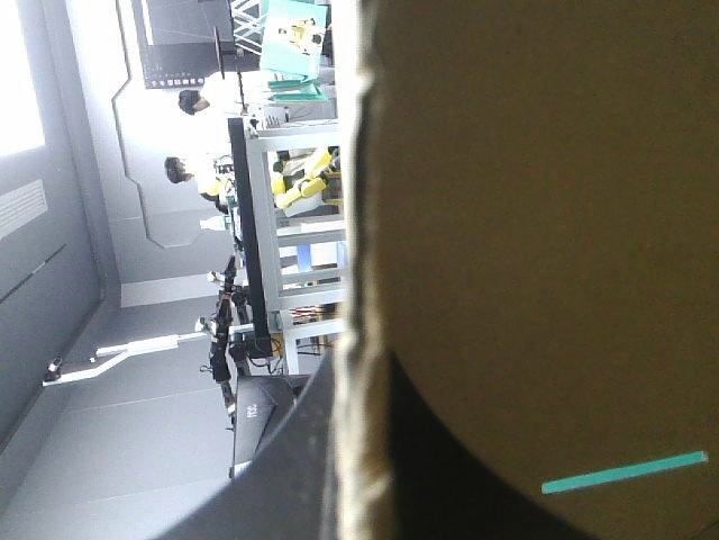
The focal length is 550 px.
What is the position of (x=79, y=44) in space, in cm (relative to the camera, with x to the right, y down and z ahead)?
(-200.6, -144.0, 408.5)

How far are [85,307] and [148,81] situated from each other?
6.203 feet

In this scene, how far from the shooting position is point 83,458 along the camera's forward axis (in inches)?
134.34

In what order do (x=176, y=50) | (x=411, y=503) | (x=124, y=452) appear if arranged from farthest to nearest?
(x=176, y=50) > (x=124, y=452) > (x=411, y=503)

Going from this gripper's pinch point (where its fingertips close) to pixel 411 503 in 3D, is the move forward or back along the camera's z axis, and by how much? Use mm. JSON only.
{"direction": "back", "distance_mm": 55}

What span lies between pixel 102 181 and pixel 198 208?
75.8 cm

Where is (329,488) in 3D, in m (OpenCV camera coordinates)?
(-0.003, 0.030, 0.069)

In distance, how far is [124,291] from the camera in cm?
471.5

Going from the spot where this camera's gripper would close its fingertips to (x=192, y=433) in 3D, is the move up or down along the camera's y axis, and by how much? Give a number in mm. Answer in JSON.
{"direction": "down", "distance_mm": 1169}

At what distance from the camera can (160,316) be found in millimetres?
4590

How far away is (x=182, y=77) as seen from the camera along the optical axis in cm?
407.6

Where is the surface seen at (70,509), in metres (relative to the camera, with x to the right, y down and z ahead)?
(-1.557, 1.460, 3.070)

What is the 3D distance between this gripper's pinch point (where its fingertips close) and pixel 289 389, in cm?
146.7

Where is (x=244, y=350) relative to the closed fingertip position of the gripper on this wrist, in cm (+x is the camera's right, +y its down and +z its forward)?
(-36.9, 32.8, 173.0)

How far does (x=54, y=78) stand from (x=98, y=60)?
35.5cm

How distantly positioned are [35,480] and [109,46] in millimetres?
2938

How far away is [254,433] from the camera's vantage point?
1.372m

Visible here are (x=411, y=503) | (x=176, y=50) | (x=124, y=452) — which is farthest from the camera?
(x=176, y=50)

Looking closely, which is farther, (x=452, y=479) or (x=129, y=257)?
(x=129, y=257)

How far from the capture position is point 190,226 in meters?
4.562

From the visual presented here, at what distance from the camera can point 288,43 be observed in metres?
3.230

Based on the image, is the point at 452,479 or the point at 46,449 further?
the point at 46,449

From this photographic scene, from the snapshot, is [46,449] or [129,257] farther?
[129,257]

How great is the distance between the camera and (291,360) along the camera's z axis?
6.323 ft

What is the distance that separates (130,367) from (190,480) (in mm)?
1388

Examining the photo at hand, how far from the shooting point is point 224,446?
3388 mm

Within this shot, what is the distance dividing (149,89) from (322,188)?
1657 millimetres
